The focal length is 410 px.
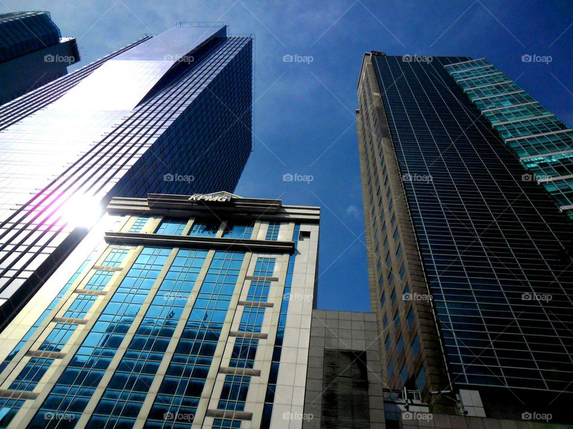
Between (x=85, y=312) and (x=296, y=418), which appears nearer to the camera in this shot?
(x=296, y=418)

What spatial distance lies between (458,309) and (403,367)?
844cm

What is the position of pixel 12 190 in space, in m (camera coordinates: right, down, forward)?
(-40.49, -3.58, 60.88)

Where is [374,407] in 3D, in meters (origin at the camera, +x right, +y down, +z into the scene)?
(7.15, 15.73, 33.41)

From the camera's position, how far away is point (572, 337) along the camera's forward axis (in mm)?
35938

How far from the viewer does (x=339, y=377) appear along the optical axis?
3512cm

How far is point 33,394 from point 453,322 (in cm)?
3587

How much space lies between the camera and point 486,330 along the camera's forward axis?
37.0 meters

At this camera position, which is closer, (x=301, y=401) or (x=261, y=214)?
(x=301, y=401)

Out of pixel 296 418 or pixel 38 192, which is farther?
pixel 38 192

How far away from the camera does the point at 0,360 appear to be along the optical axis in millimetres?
34750

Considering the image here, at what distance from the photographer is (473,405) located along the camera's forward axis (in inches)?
1264

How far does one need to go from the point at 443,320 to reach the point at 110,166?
55228mm

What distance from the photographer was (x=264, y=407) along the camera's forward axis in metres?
31.5

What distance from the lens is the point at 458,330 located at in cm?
3706

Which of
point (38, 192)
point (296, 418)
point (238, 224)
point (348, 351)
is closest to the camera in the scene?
point (296, 418)

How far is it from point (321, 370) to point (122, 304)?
19950 mm

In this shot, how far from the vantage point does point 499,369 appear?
33.9 metres

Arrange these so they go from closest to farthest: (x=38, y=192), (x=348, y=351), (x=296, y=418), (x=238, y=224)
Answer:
(x=296, y=418) → (x=348, y=351) → (x=238, y=224) → (x=38, y=192)

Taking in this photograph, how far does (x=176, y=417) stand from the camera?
31.1m

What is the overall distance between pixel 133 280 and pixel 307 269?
18.0 m

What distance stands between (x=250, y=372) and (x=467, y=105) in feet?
219

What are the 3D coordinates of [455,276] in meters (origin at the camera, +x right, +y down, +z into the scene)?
(17.55, 6.47, 42.66)
